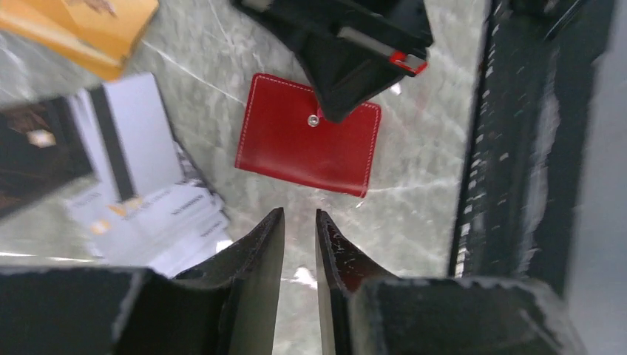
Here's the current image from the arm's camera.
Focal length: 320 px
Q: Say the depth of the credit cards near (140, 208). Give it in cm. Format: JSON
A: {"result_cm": 23.2}
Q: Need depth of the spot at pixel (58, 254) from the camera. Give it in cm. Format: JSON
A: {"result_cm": 23.2}
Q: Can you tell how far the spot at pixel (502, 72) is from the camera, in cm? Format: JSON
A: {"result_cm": 28.9}
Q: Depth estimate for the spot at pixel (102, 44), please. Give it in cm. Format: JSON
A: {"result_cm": 22.8}
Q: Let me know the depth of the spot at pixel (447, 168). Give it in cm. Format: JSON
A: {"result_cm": 28.4}
